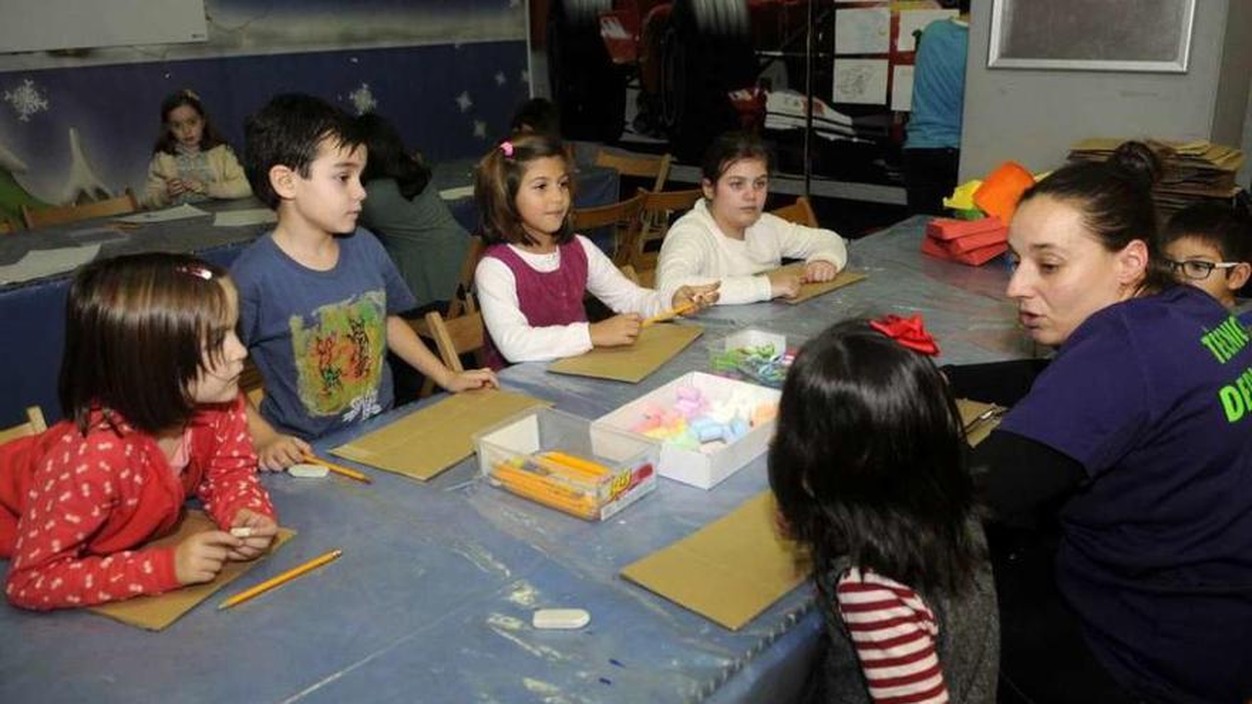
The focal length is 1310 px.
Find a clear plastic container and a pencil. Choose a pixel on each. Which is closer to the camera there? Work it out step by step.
Clear plastic container: pixel (568, 462), depth ≈ 150.3 cm
Pencil: pixel (279, 579), depth ≈ 132.8 cm
Depths: 132.8 < 150.3
Answer: pencil
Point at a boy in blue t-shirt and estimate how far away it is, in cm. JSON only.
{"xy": [319, 285], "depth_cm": 188.6}
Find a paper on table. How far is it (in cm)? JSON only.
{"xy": [436, 434], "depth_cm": 163.8}
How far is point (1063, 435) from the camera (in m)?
1.322
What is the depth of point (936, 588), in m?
1.229
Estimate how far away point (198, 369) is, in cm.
138.9
